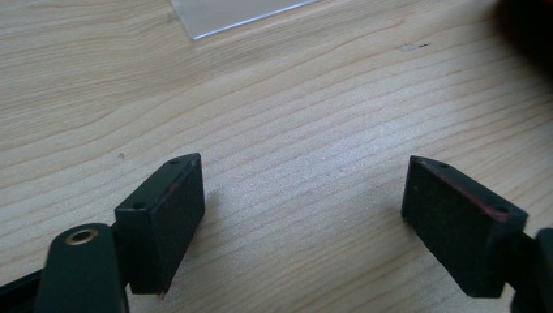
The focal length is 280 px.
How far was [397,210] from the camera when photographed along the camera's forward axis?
0.17m
